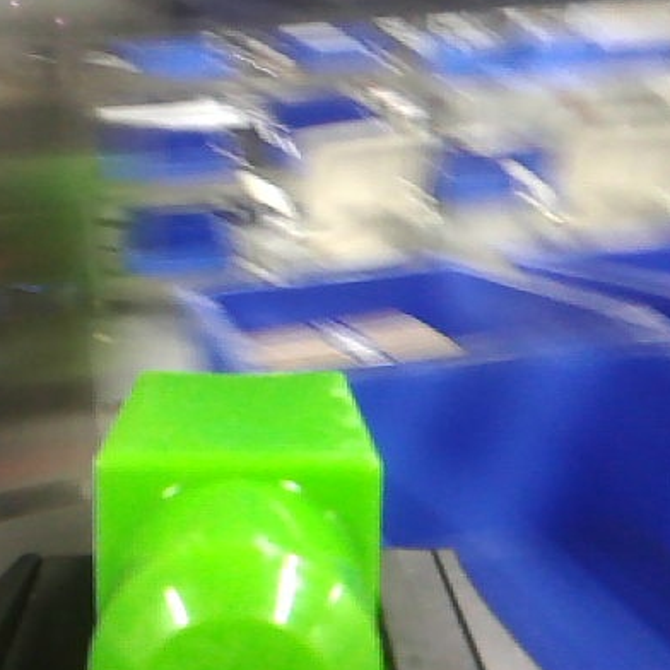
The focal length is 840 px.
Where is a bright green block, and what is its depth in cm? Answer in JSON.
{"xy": [235, 665], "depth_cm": 7.8}
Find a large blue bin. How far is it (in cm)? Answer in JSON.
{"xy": [498, 318], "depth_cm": 88.7}
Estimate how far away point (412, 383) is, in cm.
64.9
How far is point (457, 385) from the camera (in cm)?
65.8
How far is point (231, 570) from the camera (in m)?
0.080
